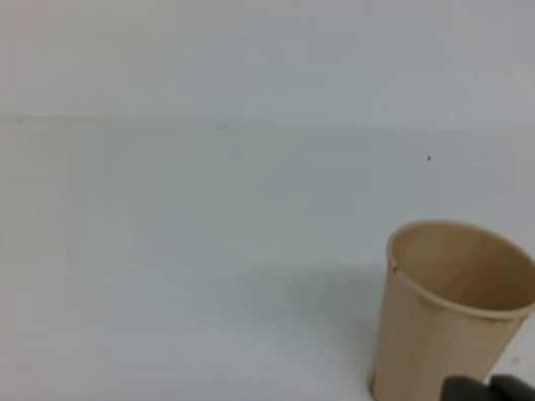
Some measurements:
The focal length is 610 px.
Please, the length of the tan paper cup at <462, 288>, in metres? about 0.103 metres
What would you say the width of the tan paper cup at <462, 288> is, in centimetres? about 6.1 centimetres
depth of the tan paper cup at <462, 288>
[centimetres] about 31.4 centimetres
